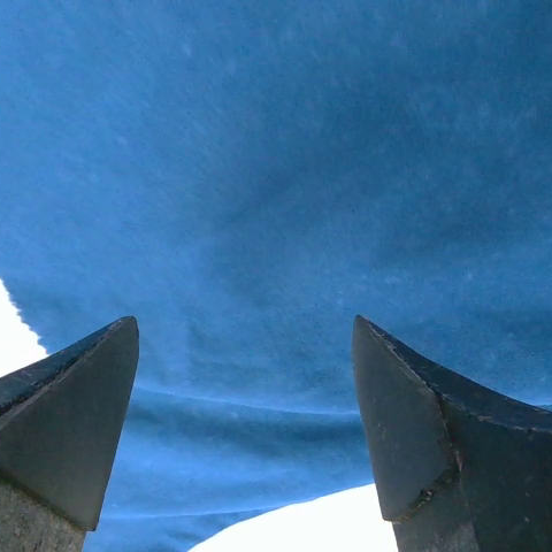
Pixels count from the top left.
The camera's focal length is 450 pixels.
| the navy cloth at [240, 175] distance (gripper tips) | 5.6 cm |
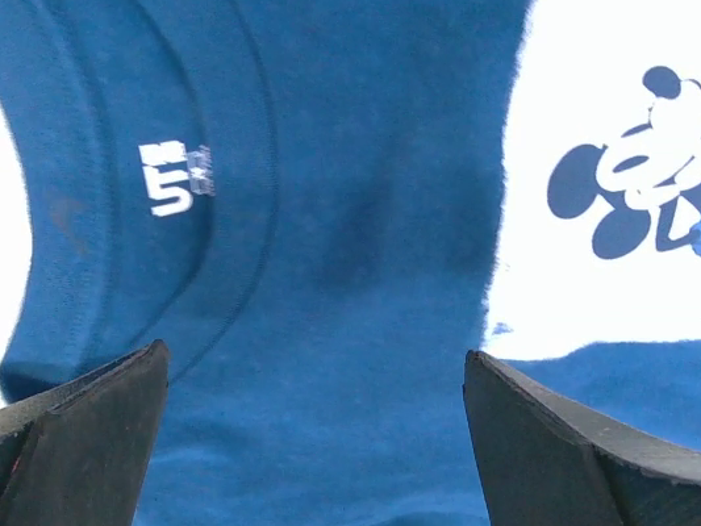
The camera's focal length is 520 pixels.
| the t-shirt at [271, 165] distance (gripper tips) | 6.6 cm |
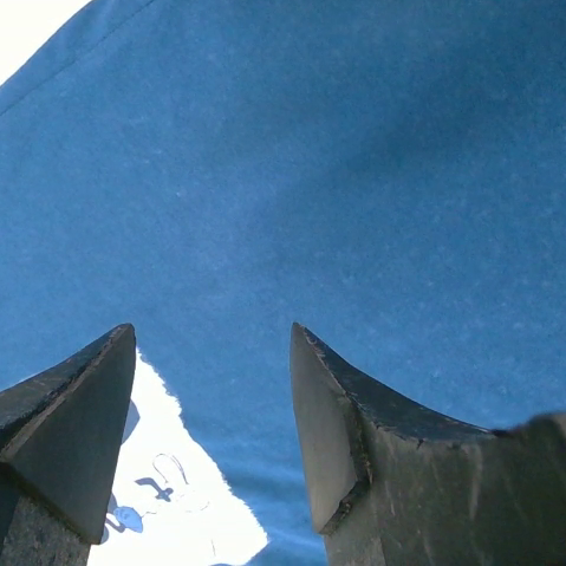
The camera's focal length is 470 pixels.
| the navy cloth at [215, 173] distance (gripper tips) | 9.0 cm |
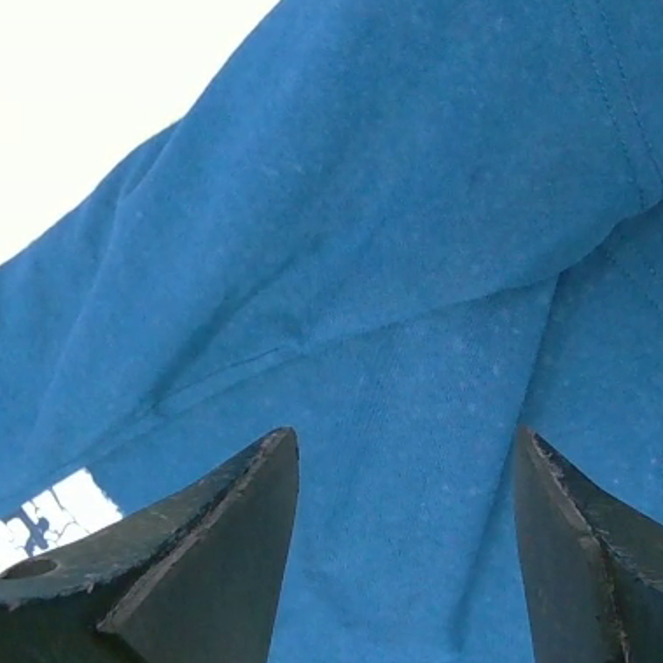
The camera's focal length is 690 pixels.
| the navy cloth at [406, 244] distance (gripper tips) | 9.0 cm |
